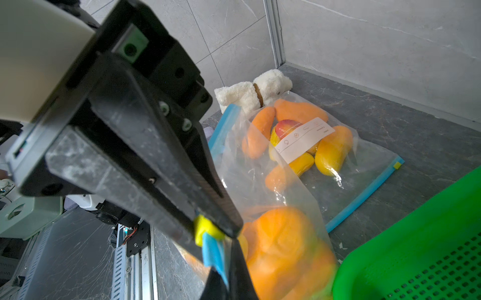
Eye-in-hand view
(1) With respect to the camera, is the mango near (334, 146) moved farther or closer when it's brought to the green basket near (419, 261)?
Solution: closer
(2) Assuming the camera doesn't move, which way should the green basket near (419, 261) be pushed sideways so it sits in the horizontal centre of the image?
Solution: left
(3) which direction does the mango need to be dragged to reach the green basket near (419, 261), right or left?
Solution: right
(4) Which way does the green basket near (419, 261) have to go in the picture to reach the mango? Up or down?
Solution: up
